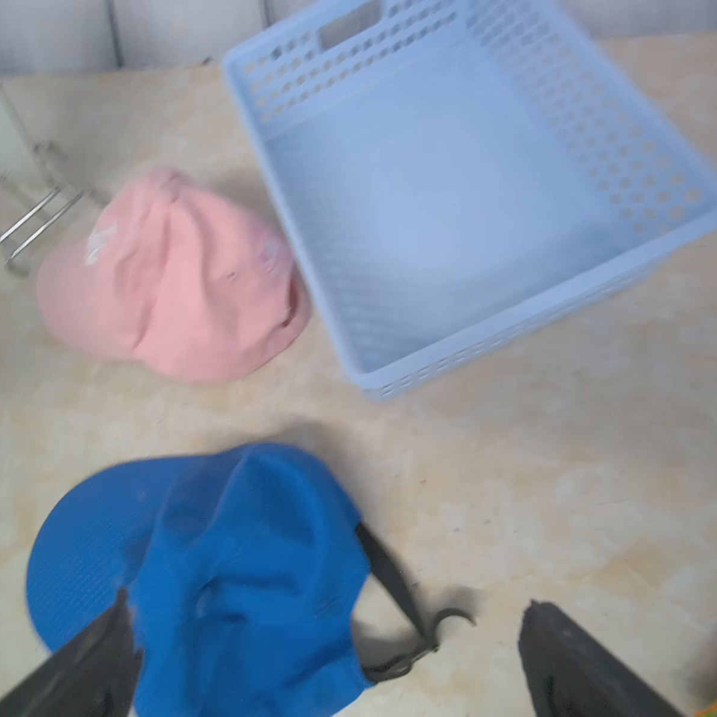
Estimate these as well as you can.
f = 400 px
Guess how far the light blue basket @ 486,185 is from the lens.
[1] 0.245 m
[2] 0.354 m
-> [2]
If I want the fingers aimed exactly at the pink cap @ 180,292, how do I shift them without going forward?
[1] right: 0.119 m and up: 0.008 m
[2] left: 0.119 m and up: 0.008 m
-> [2]
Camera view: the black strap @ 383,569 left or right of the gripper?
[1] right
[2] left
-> [1]
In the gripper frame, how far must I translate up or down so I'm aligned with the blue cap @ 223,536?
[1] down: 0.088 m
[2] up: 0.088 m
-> [1]
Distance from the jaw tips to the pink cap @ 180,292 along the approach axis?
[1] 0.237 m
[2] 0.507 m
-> [1]
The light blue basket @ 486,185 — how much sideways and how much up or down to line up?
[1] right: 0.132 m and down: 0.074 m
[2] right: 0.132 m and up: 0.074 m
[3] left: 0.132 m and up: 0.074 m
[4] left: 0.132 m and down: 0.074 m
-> [2]
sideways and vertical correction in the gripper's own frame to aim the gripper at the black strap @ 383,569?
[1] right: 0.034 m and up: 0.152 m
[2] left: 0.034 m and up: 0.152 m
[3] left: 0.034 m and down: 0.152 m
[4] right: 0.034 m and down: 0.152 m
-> [4]
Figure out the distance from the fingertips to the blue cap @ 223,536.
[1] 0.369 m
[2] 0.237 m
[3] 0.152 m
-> [3]
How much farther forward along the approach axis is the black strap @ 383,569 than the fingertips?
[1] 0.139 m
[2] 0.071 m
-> [1]
